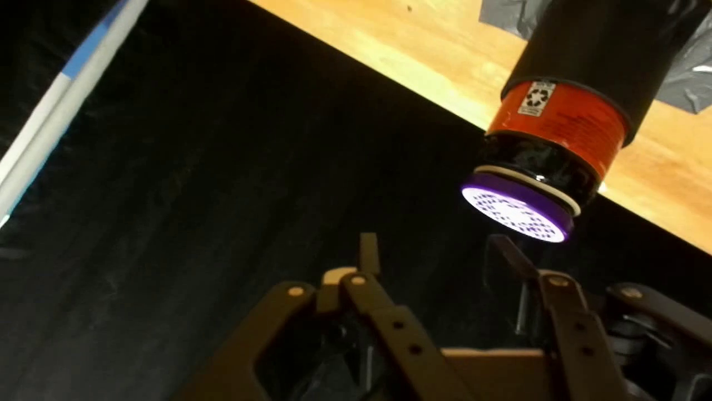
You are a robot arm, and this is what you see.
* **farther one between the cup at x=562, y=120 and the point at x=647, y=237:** The point at x=647, y=237.
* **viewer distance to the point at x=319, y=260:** 712 millimetres.
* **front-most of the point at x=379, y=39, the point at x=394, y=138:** The point at x=379, y=39.
